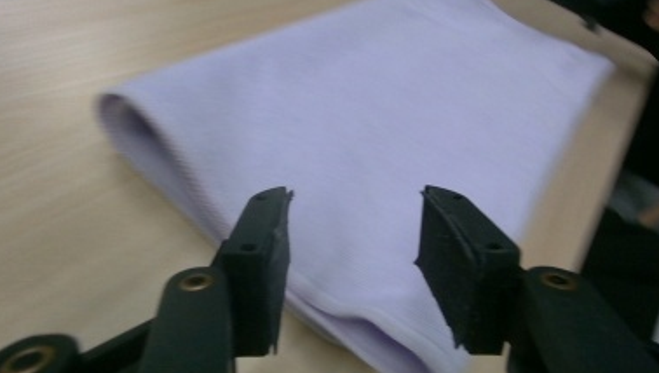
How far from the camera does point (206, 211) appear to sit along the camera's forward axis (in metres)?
0.171

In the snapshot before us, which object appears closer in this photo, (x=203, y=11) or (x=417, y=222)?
(x=417, y=222)

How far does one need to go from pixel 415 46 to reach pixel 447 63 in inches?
1.21

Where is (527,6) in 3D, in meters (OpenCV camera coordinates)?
(0.248, -0.226, 0.482)

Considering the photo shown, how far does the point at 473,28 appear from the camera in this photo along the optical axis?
38.5 cm

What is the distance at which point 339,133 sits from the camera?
0.231m

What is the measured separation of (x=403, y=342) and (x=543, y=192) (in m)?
0.176

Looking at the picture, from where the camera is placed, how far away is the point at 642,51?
0.487 m

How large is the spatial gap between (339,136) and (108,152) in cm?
12.4

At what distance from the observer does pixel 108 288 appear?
145 mm

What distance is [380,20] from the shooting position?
0.340 metres

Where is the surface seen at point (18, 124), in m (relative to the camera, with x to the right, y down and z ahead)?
(-0.154, -0.031, 0.182)

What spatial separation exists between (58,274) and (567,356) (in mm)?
167

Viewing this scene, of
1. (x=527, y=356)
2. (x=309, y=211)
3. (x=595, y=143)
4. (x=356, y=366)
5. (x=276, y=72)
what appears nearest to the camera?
(x=527, y=356)

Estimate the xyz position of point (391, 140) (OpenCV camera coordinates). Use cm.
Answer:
(3.9, -2.9, 24.1)

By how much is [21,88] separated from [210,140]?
4.26 inches

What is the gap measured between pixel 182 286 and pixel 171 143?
0.125m

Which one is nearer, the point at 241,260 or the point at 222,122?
the point at 241,260

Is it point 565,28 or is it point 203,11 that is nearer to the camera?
point 203,11

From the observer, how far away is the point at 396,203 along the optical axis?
207 millimetres

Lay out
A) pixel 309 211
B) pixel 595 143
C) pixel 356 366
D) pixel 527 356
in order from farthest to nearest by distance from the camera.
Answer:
1. pixel 595 143
2. pixel 309 211
3. pixel 356 366
4. pixel 527 356

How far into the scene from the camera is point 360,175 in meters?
0.213

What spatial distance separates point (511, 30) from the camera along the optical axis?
0.405 meters
